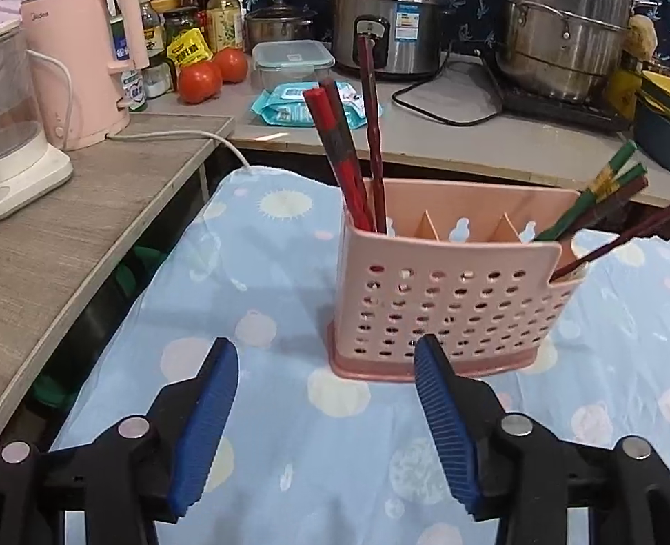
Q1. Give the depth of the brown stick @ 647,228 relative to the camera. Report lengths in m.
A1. 0.238 m

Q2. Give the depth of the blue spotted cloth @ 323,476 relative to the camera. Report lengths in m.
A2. 0.269 m

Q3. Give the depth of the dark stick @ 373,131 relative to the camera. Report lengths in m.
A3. 0.259 m

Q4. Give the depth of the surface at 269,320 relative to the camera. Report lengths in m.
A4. 0.364 m

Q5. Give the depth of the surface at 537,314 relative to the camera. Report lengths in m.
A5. 0.296 m

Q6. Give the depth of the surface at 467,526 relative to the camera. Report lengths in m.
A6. 0.241 m

